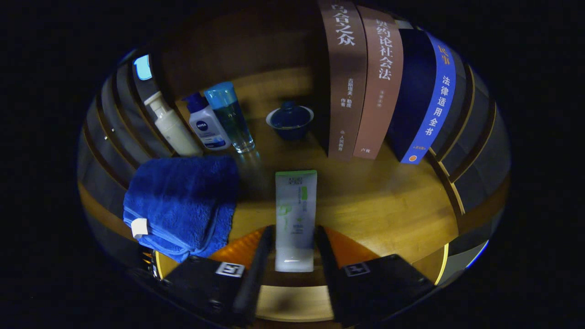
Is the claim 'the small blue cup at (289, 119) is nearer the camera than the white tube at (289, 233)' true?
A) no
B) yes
A
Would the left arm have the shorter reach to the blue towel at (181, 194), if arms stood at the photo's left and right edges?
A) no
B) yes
B
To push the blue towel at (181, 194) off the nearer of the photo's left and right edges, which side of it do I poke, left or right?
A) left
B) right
B
